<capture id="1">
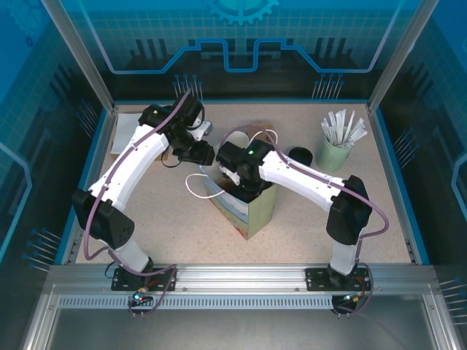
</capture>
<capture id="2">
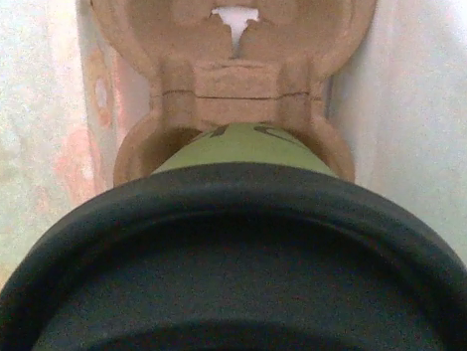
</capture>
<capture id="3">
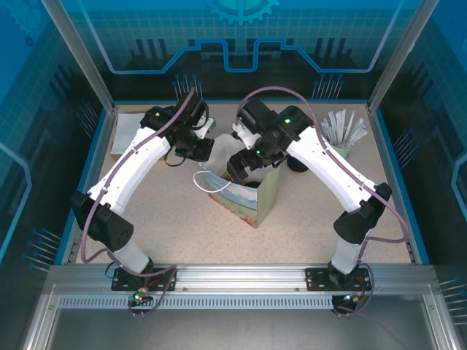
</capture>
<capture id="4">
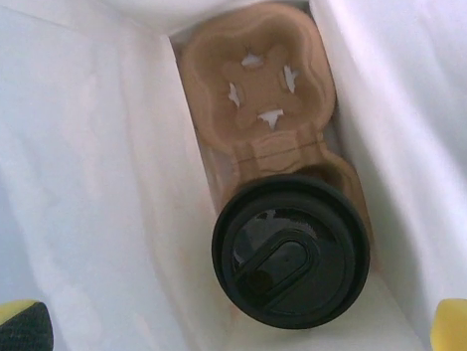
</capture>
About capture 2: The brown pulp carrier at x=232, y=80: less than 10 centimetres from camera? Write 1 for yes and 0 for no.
0

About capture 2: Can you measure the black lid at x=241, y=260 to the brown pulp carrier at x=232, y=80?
About 10.7 centimetres

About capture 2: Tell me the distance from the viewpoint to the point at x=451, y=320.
About 6.1 centimetres

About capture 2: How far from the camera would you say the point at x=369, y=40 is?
About 17.7 centimetres

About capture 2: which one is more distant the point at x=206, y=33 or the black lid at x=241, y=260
The point at x=206, y=33

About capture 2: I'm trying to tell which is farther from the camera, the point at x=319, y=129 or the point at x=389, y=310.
The point at x=319, y=129

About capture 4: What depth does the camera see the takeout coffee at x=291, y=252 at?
About 21.0 centimetres

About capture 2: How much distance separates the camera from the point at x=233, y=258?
About 5.2 centimetres

